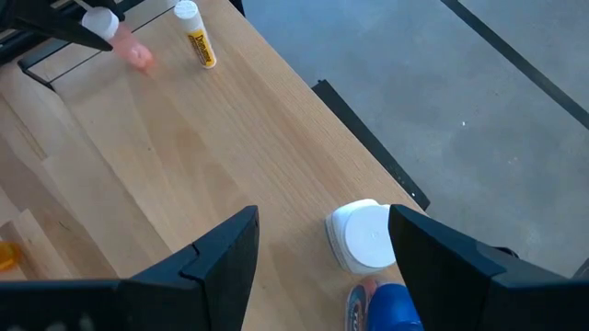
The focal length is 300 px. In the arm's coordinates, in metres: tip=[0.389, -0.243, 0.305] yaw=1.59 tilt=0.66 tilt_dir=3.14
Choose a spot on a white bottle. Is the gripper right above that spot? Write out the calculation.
White bottle: at (364, 234)
Spot straight below the gripper: (309, 241)
Error right in the image: about 0.031 m
Error up in the image: about -0.001 m
Image right, in the arm's axes = (cos(yaw), sin(yaw)) = (cos(1.59), sin(1.59)) = (-0.019, 1.000)
Image up, in the arm's axes = (-sin(yaw), cos(yaw)) = (-1.000, -0.019)
Move = error right * image right + error up * image up = 0.031 * (-0.019, 1.000) + (-0.001) * (-1.000, -0.019) = (0.000, 0.031) m
New position = tip + move = (0.389, -0.243) + (0.000, 0.031) = (0.389, -0.212) m
Length of the move = sqrt(0.000^2 + 0.031^2) = 0.031 m
Lined up (within 0.02 m)? 0.031 >= 0.02, so no
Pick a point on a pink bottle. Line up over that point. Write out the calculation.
Pink bottle: at (136, 55)
Spot straight below the gripper: (309, 241)
Error right in the image: about -0.170 m
Error up in the image: about 0.175 m
Image right, in the arm's axes = (cos(yaw), sin(yaw)) = (cos(1.59), sin(1.59)) = (-0.019, 1.000)
Image up, in the arm's axes = (-sin(yaw), cos(yaw)) = (-1.000, -0.019)
Move = error right * image right + error up * image up = -0.170 * (-0.019, 1.000) + 0.175 * (-1.000, -0.019) = (-0.172, -0.173) m
New position = tip + move = (0.389, -0.243) + (-0.172, -0.173) = (0.217, -0.416) m
Length of the move = sqrt((-0.172)^2 + (-0.173)^2) = 0.244 m
Lined up already (within 0.02 m)? 0.244 >= 0.02, so no
